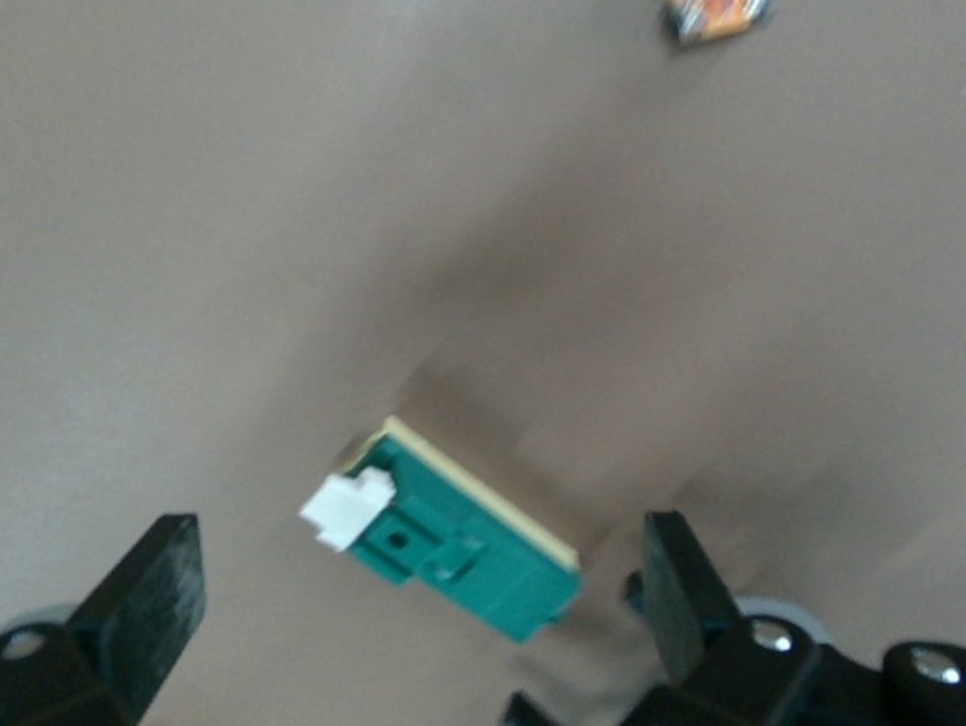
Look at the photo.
Under 79 mm from my fingertips to the load switch seen at column 448, row 533? -> nope
